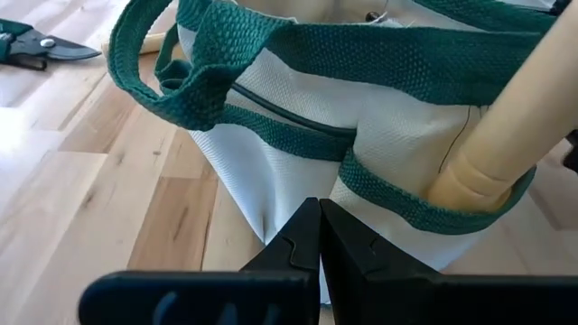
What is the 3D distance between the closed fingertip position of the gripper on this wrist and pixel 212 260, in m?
0.10

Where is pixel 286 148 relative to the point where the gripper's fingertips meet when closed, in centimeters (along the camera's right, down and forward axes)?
(-1.2, -2.6, 0.6)

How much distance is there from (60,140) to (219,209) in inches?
5.76

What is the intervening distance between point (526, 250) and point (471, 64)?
196 mm

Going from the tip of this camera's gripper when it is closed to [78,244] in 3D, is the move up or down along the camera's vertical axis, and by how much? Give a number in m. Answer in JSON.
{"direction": "down", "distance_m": 0.030}

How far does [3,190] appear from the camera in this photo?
197mm

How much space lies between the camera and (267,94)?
0.356ft

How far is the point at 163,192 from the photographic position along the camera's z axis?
0.21 metres

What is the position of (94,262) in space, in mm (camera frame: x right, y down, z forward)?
(-117, 58, 173)

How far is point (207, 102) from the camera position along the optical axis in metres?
0.09

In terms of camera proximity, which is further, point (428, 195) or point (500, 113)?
point (428, 195)

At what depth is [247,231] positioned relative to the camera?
199mm

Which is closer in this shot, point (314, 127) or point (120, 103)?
point (314, 127)

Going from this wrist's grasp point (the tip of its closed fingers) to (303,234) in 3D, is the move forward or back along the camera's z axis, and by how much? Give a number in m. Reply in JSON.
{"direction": "back", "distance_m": 0.034}

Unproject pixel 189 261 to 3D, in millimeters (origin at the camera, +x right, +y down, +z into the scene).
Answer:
(-63, 60, 180)

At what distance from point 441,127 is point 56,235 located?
0.725 ft

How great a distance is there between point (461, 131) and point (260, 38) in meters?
0.07

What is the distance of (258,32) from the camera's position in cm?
8.8

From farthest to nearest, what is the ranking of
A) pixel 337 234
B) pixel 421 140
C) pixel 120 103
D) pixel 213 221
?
pixel 120 103, pixel 213 221, pixel 421 140, pixel 337 234

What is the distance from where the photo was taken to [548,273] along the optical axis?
20.4 centimetres

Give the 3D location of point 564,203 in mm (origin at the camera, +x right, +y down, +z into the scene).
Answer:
(238, 34, 251)

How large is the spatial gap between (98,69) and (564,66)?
0.36 meters

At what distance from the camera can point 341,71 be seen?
0.10 metres

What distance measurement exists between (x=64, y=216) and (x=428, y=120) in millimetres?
221

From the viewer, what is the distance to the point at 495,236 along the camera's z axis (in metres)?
0.22

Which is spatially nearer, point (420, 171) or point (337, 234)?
point (337, 234)

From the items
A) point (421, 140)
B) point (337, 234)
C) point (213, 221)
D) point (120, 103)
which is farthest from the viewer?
point (120, 103)
